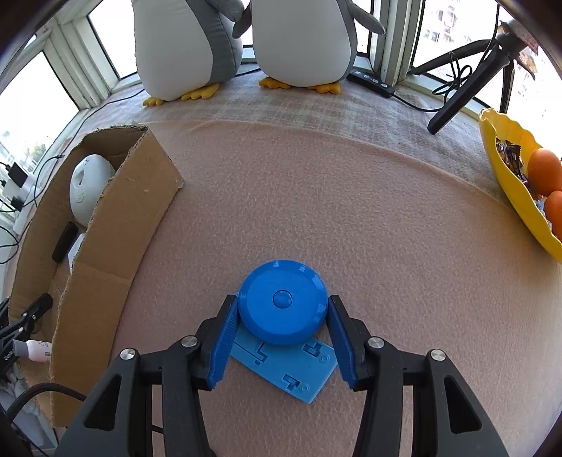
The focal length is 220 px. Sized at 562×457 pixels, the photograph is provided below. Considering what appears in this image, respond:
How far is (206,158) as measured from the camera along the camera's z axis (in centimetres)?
18.4

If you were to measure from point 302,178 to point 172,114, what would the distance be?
8.69 inches

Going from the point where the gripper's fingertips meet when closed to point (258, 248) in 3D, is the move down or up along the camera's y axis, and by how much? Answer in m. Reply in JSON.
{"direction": "up", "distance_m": 0.033}

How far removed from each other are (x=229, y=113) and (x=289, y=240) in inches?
6.99

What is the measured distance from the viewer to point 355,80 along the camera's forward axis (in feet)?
0.73

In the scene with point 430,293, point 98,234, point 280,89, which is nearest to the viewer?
point 98,234

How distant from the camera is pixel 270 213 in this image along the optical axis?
15.5cm

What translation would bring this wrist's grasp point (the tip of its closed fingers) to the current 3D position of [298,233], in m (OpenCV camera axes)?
(0.010, -0.044, 0.018)

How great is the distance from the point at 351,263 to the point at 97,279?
0.559 ft

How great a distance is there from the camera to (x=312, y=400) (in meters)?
0.10

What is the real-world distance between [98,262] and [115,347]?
3.10 inches

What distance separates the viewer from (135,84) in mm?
335

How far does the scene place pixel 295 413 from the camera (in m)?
0.10

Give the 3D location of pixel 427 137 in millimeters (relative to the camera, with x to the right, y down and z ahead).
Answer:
(159, -117, 177)

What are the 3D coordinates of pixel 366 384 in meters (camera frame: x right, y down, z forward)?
(0.029, 0.049, 0.060)

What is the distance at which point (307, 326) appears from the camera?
10.6 cm

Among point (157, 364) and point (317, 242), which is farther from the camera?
point (317, 242)

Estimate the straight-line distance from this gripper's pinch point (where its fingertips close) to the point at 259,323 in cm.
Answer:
2.5

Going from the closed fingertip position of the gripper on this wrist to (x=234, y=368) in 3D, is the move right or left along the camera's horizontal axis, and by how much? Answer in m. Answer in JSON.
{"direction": "left", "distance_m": 0.031}

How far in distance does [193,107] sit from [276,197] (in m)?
0.20

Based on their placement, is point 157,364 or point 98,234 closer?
point 157,364

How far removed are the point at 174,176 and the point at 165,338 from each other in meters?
0.13

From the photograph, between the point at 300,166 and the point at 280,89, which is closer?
the point at 300,166

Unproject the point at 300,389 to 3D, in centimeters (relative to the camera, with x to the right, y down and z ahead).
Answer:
(1.0, 8.2, 10.3)

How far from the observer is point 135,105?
0.917 ft

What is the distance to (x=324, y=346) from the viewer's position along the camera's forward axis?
0.369 ft

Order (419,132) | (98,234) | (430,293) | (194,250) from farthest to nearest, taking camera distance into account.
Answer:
1. (419,132)
2. (194,250)
3. (430,293)
4. (98,234)
